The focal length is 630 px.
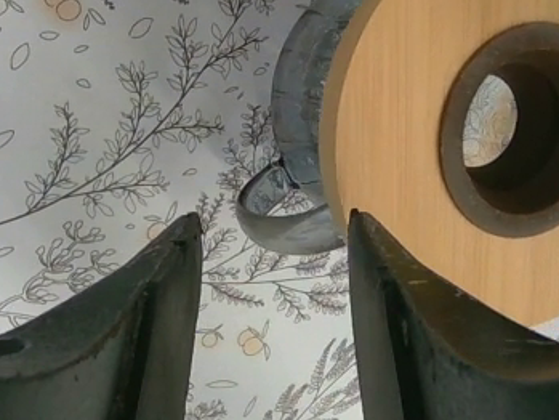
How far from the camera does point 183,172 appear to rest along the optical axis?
0.26m

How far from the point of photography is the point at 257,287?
0.28 meters

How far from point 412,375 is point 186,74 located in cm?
18.9

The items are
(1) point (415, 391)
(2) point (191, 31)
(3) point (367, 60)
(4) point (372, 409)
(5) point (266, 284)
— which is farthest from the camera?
(5) point (266, 284)

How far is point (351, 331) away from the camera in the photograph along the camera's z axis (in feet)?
0.99

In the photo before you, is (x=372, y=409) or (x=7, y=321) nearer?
(x=372, y=409)

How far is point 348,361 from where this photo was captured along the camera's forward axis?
306 millimetres

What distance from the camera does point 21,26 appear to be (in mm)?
222

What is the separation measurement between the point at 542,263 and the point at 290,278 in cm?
12.2

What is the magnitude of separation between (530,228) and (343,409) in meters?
0.16

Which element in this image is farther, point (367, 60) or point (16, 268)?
point (16, 268)

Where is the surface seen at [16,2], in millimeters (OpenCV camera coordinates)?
(-94, -74, 219)

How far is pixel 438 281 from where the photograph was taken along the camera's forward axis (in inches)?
4.09

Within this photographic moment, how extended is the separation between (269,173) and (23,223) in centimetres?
9.8

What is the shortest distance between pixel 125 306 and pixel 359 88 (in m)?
0.09

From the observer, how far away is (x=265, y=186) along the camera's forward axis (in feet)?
0.85

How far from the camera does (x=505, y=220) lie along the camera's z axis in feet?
0.58

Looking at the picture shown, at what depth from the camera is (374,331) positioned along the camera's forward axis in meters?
0.11

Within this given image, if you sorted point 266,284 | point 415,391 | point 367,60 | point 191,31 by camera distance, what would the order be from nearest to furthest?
1. point 415,391
2. point 367,60
3. point 191,31
4. point 266,284

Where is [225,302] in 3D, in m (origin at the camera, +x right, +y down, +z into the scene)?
(-0.024, 0.039, 0.277)

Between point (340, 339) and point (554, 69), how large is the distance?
16.7 cm

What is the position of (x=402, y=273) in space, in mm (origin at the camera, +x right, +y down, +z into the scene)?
(21, 11, 107)

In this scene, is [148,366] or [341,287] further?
[341,287]
